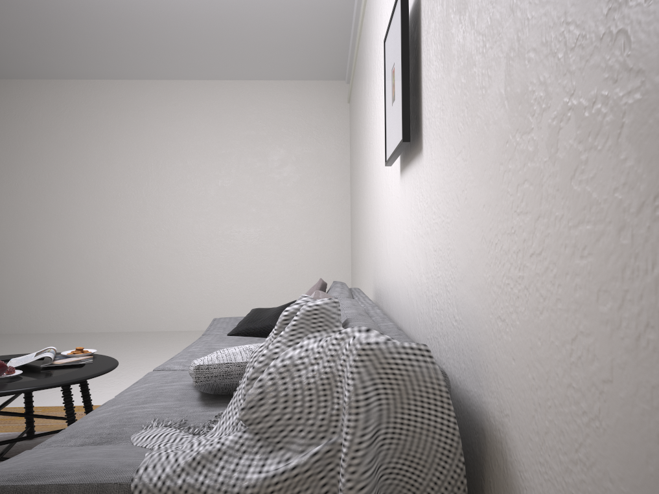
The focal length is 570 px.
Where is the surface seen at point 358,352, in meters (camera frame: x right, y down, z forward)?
(0.06, 0.22, 1.20)

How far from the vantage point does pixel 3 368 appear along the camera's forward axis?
8.19 feet

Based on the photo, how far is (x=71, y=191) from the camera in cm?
741

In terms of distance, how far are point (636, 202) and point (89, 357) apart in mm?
2804

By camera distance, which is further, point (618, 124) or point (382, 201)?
point (382, 201)

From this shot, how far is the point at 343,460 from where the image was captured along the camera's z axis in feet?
3.67

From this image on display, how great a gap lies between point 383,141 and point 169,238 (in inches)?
188

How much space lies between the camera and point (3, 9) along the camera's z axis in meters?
5.33

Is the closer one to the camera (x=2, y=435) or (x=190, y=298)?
(x=2, y=435)

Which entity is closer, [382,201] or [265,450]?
[265,450]

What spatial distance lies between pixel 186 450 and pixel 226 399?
0.68m

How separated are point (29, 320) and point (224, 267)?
252 cm

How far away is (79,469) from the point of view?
1.21 m

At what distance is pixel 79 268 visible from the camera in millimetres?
7403

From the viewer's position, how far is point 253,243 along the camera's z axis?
24.4 ft

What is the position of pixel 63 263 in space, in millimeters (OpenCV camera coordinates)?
(-3365, 213, 7401)

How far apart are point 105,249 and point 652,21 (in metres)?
7.52

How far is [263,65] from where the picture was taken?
270 inches

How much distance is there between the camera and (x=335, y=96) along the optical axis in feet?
24.5

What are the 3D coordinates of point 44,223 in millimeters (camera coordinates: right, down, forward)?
(-3597, -303, 7400)

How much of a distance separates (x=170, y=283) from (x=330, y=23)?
380 centimetres

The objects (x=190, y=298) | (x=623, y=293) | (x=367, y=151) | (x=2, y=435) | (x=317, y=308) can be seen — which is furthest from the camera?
(x=190, y=298)

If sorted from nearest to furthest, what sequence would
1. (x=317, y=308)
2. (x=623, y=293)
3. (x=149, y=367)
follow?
(x=623, y=293)
(x=317, y=308)
(x=149, y=367)
